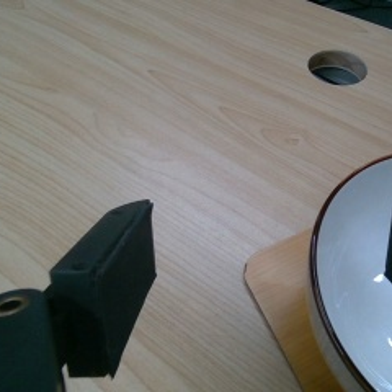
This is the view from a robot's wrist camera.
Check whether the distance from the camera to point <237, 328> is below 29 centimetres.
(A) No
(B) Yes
B

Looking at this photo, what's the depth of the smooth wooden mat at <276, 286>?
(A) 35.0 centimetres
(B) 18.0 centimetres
B

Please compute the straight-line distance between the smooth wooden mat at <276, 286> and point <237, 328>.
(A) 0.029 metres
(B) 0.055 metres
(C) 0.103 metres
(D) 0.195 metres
A

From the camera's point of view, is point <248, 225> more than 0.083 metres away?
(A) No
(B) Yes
B

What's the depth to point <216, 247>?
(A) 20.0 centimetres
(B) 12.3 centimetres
A

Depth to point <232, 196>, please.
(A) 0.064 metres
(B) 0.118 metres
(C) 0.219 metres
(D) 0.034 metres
C

